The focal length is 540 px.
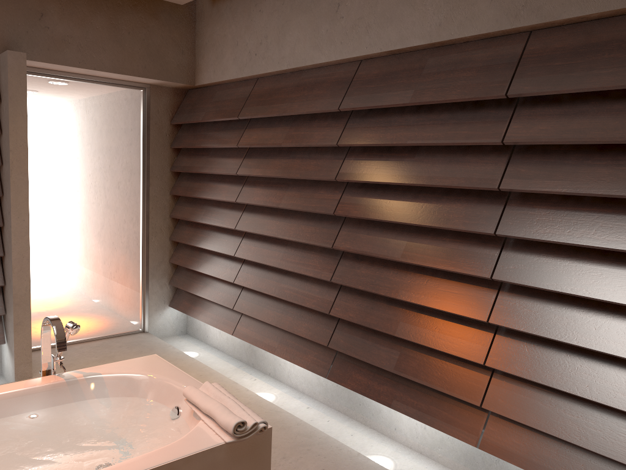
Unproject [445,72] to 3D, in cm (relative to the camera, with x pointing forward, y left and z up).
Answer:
(251, -61, 75)

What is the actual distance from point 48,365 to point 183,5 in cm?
293

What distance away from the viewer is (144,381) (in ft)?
7.42

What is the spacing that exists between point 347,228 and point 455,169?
2.53ft

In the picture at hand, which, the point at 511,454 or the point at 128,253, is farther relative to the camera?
the point at 128,253

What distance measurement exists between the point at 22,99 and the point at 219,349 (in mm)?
2260

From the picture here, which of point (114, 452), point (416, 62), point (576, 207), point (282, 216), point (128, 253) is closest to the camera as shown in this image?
point (114, 452)

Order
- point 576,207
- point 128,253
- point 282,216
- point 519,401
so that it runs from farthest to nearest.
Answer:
point 128,253
point 282,216
point 519,401
point 576,207

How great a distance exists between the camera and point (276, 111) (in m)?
3.36

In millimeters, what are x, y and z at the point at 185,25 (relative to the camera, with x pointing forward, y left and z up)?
(4121, 969, 1592)

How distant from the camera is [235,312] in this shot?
394cm

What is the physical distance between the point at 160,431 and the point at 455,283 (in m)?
1.41

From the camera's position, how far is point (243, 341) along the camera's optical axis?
4062 millimetres

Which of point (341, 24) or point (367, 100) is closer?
point (367, 100)

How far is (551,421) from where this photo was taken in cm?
215

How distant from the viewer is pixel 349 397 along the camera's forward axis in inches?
127

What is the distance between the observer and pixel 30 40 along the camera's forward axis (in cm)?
344

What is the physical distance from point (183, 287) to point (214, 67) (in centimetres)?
173

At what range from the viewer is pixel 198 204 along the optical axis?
13.9 feet

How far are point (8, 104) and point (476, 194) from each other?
2.70m

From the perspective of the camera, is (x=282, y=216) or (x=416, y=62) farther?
(x=282, y=216)

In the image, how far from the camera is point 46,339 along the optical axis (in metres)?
2.23

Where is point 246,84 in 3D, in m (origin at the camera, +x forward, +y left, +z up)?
(3.82, 0.47, 1.06)
